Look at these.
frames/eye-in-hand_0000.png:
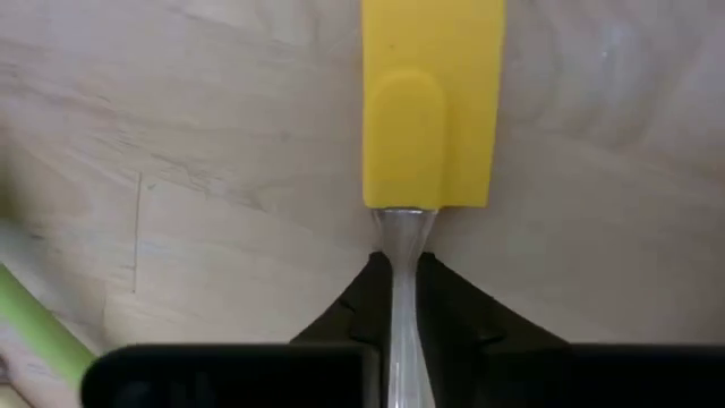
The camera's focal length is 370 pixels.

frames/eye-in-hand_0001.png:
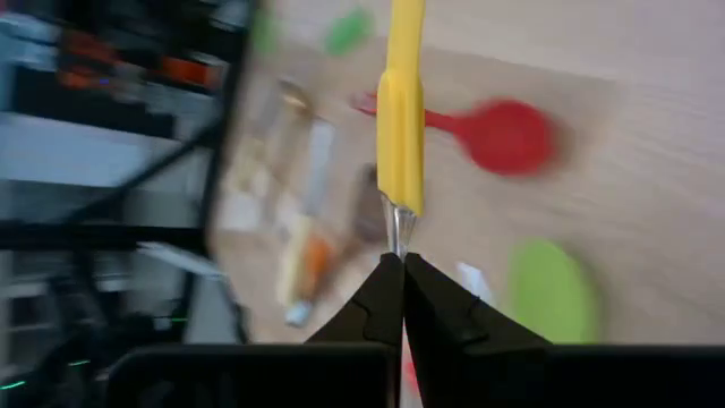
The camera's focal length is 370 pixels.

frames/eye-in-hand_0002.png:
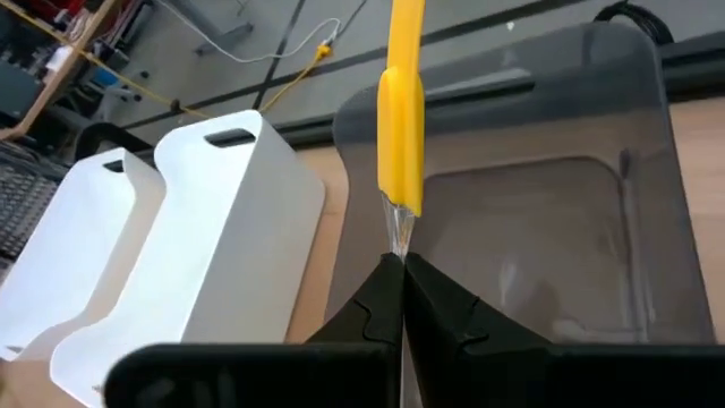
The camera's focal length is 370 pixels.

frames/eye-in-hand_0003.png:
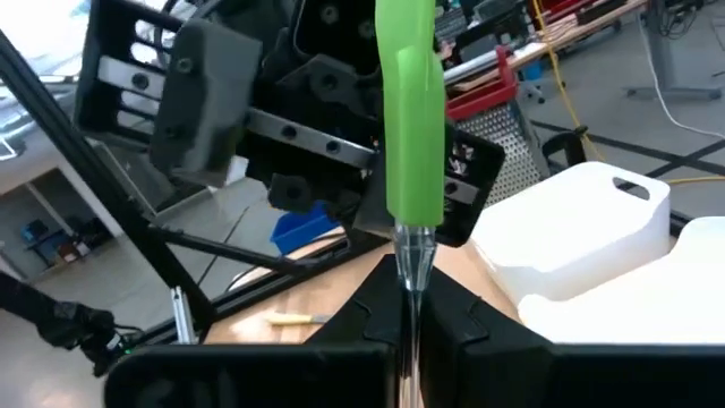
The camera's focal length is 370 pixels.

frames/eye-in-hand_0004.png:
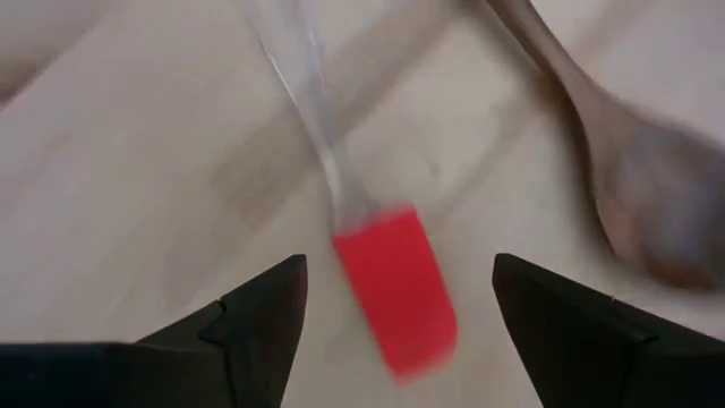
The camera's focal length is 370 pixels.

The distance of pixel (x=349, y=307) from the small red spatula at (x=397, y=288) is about 0.020m.
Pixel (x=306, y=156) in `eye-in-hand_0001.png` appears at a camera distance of 0.423m.
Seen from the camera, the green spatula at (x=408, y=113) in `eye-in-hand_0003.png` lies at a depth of 0.077m.
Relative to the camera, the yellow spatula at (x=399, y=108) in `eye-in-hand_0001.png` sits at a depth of 0.104m.
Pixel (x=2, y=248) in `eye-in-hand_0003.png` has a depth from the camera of 4.279m.
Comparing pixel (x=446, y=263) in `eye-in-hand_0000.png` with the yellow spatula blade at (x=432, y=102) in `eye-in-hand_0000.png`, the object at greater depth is pixel (x=446, y=263) in `eye-in-hand_0000.png`.
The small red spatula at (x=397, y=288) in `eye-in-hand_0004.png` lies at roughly 0.138m from the camera.
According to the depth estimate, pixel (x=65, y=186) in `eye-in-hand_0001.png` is 4.042m from the camera.
